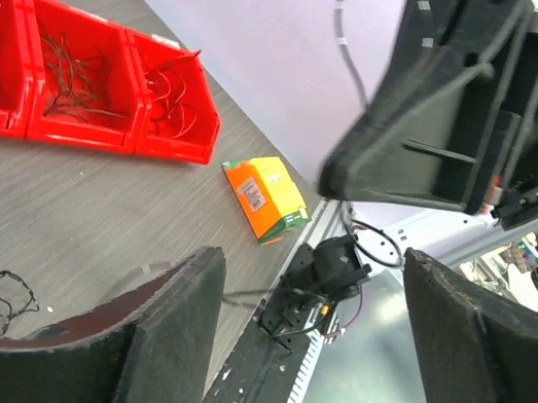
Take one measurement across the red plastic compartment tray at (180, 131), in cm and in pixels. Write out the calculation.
Actual size ≈ 18.0 cm
Opposite edges: (171, 46), (180, 160)
Size in pixels = sqrt((180 - 171)^2 + (160 - 46)^2) = 114 px
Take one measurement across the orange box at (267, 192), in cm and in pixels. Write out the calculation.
Actual size ≈ 9.6 cm
Opposite edges: (241, 206), (292, 180)
Size in pixels = sqrt((292 - 241)^2 + (206 - 180)^2) = 57 px
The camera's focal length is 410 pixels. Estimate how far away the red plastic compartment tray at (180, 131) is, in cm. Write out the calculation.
Distance from the camera = focal length * actual size / size in pixels = 410 * 18.0 / 114 = 64.7 cm
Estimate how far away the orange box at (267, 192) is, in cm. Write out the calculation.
Distance from the camera = focal length * actual size / size in pixels = 410 * 9.6 / 57 = 69.1 cm
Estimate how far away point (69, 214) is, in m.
0.459
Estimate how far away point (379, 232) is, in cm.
56.7
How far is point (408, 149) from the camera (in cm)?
16.0
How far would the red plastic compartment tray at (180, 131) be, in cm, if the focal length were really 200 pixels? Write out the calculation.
Distance from the camera = focal length * actual size / size in pixels = 200 * 18.0 / 114 = 31.6 cm
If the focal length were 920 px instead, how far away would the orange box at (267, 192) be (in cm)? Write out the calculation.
Distance from the camera = focal length * actual size / size in pixels = 920 * 9.6 / 57 = 154.9 cm
